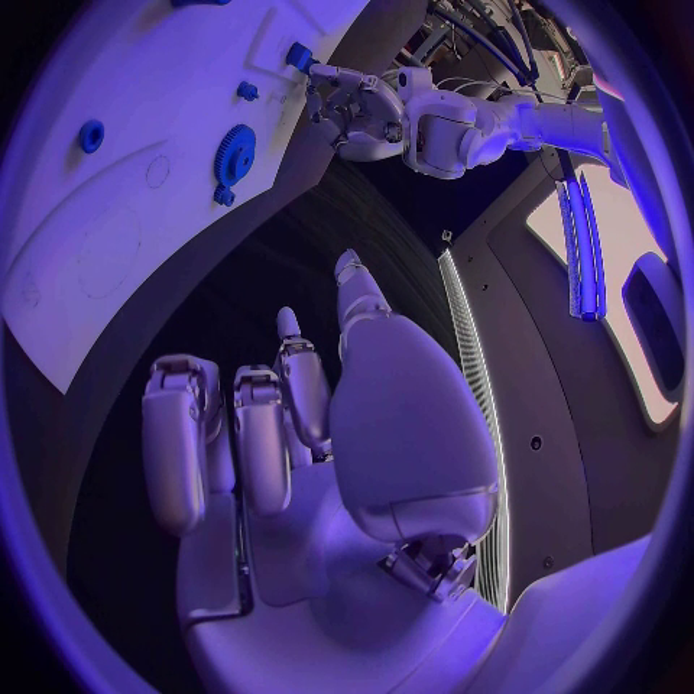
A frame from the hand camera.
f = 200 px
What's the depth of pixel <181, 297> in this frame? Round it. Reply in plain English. Pixel <181, 297> has a depth from the camera of 0.2 meters.
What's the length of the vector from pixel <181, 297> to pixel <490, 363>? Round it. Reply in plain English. Pixel <490, 363> lies at a distance from pixel <181, 297> of about 1.8 meters.
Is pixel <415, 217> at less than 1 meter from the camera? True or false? false
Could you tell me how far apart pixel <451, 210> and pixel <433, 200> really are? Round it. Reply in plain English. As the crow flies, pixel <451, 210> to pixel <433, 200> is 0.3 meters.
